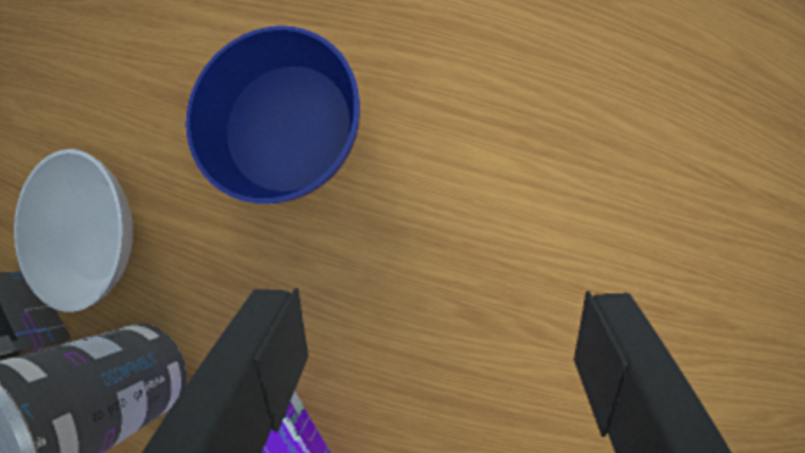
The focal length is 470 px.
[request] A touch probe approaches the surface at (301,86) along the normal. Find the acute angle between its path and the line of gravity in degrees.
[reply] 0°
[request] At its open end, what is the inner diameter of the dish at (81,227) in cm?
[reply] 8.7 centimetres
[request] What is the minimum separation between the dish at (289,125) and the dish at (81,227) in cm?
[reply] 5.2 centimetres
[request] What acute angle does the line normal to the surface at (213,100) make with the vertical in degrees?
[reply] 78°
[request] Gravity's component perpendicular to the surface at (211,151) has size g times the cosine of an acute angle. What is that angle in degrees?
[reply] 78°
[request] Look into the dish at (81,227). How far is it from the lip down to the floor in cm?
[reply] 3.0 centimetres
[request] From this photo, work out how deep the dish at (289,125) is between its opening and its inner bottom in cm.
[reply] 3.3 centimetres
